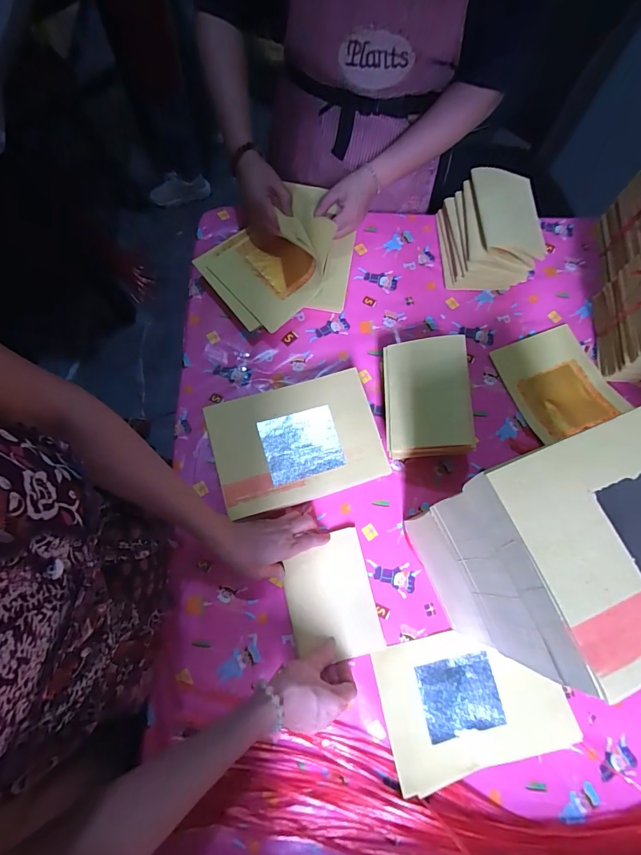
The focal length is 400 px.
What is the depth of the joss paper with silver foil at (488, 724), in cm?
53.9
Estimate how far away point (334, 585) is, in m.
0.550
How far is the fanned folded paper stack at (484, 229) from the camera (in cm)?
69.1
